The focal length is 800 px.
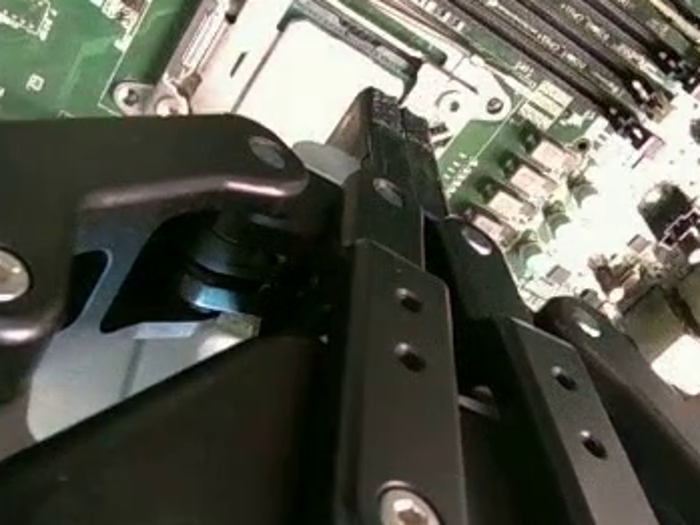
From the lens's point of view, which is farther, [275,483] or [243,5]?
[243,5]

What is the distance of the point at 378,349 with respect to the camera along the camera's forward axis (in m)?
0.087

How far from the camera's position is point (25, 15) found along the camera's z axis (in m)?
0.226

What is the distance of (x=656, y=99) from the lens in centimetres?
23.3

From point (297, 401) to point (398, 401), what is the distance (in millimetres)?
11

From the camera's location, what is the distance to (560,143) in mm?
254

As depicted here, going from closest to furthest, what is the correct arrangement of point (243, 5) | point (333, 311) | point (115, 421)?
point (115, 421), point (333, 311), point (243, 5)

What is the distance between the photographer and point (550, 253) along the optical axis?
27.6 centimetres

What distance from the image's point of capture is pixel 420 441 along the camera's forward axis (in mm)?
77

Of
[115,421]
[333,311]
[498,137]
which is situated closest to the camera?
[115,421]

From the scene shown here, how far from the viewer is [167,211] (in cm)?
10.1

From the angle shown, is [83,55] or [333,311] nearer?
[333,311]

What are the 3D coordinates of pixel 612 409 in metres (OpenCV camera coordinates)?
(0.038, 0.021, 0.116)

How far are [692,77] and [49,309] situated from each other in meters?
0.205

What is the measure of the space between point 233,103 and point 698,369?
17.6cm

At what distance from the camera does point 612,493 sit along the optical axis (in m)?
0.085

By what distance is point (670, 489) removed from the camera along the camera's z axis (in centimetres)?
10.8

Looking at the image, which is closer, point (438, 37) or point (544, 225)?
point (438, 37)

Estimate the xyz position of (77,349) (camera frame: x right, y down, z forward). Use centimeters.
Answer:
(-3.5, 1.1, 10.1)

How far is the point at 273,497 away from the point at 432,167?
0.293 ft

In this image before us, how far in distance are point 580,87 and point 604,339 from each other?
0.439 feet

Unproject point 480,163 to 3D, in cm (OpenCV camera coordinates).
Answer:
(4.1, -3.2, 25.7)
